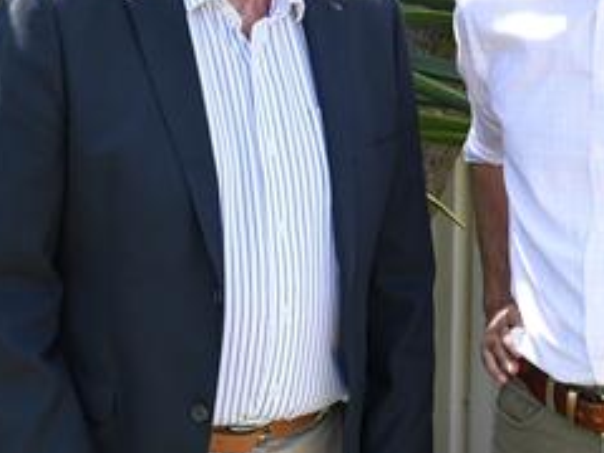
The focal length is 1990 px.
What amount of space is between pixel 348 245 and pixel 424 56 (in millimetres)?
1027

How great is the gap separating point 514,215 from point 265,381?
0.46 meters

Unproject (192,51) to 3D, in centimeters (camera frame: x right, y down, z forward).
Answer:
(-14, -22, 247)

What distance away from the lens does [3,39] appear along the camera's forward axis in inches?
96.0

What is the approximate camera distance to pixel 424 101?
11.1 feet

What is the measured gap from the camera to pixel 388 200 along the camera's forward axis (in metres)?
2.66

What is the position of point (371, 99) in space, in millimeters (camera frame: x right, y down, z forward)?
(91, -167, 2600)

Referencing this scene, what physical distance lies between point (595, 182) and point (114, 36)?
2.11 ft

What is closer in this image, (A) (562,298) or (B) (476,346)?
(A) (562,298)

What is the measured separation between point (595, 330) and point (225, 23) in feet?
2.03

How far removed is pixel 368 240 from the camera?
2.58 metres

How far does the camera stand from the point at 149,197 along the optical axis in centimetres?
241

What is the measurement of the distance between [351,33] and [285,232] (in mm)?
302

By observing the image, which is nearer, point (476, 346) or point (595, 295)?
point (595, 295)

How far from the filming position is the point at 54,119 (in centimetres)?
240

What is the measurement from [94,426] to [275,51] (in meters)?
0.52

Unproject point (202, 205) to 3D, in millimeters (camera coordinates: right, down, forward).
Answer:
(-120, -26, 2412)

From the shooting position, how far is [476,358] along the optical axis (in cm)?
456

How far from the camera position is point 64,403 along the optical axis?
245cm

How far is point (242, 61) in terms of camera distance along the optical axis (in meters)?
2.50

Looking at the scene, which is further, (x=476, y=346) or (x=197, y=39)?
(x=476, y=346)
